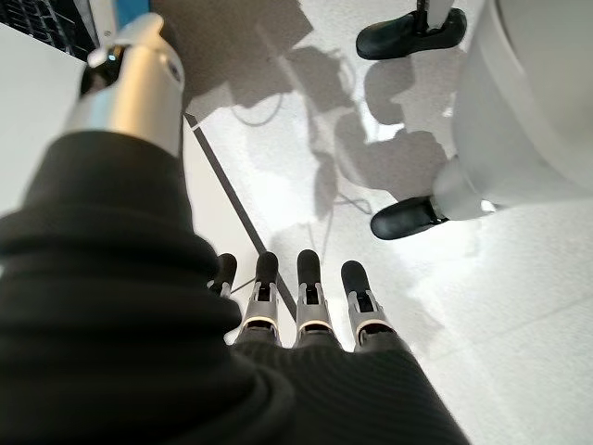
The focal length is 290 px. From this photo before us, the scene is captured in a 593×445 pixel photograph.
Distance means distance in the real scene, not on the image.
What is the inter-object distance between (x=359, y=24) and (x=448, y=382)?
73.0 cm

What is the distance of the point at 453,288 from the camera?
0.56 metres

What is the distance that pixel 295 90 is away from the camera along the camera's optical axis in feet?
2.16

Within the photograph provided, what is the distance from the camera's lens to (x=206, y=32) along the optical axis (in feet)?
2.38

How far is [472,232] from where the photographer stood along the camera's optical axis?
1.819ft

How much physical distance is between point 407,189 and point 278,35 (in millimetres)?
447

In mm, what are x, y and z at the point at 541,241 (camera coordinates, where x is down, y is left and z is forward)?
(64, -462, 526)

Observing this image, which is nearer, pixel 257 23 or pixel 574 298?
pixel 574 298

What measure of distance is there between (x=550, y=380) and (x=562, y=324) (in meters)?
0.10

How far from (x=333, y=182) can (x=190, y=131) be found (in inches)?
12.80

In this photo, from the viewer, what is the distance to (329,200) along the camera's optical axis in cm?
62.6

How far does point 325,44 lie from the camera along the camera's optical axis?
0.65 meters

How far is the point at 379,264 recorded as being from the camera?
0.59 m

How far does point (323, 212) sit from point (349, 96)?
25.2cm

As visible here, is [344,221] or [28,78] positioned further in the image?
[344,221]

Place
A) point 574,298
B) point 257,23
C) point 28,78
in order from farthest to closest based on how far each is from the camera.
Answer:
point 257,23
point 574,298
point 28,78

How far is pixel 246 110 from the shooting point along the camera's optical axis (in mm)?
686

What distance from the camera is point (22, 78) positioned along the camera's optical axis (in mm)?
327

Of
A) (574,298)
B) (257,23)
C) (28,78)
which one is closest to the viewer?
(28,78)

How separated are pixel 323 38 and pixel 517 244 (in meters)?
0.56

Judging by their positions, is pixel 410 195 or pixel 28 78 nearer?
pixel 28 78

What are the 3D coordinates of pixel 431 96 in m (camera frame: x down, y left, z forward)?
(-0.211, -0.301, 0.583)

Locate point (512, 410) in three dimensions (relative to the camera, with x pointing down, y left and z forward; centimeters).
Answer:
(36.6, -41.9, 53.4)
